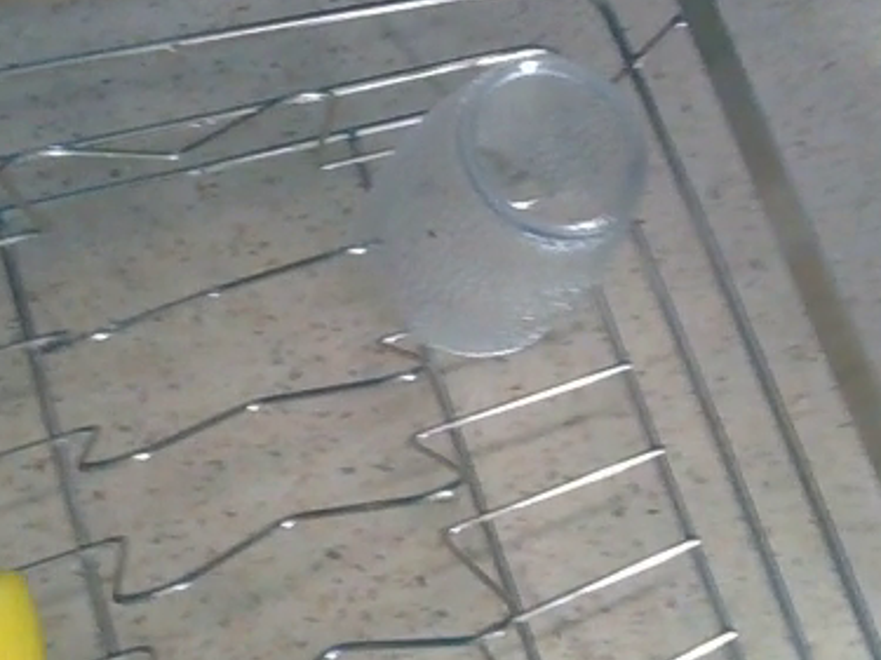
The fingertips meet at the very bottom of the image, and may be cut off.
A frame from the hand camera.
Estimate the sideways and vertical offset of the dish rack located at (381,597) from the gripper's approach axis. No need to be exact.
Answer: Aligning the claw with the dish rack located at (381,597) in gripper coordinates takes 34 mm left and 142 mm down.
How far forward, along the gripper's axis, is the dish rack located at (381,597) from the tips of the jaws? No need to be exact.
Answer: The forward distance from the fingertips along the approach axis to the dish rack is 143 mm.
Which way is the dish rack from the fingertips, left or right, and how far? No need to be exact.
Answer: The side-to-side move that centers the gripper on the dish rack is 34 mm left.
